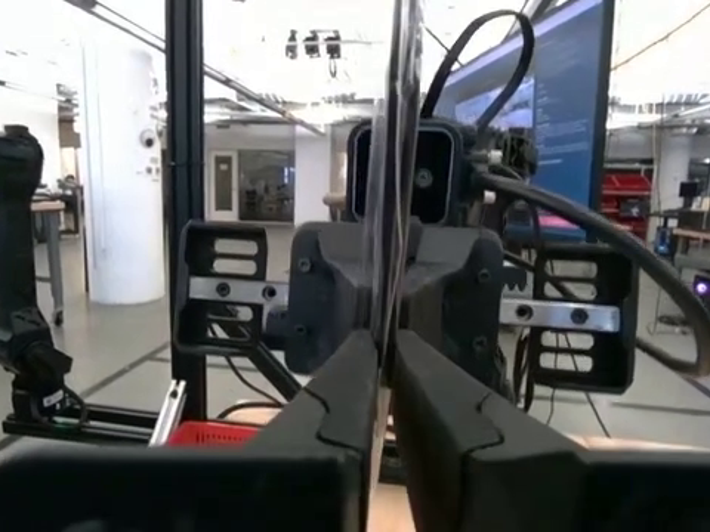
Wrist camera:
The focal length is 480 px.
**Who's closer to the camera, the point at x=266, y=43 or the point at x=122, y=377? Tell me briefly.**
It's the point at x=122, y=377.

**How far is the point at x=122, y=377 located from the point at x=681, y=108? Report lengths in m. No need to be exact. Tell me briefly.**
About 5.5 m, straight-line.

**Need depth of the point at x=681, y=108 from the camera. Report lengths in m. No need to be exact. Tell me briefly.**
Roughly 4.9 m.

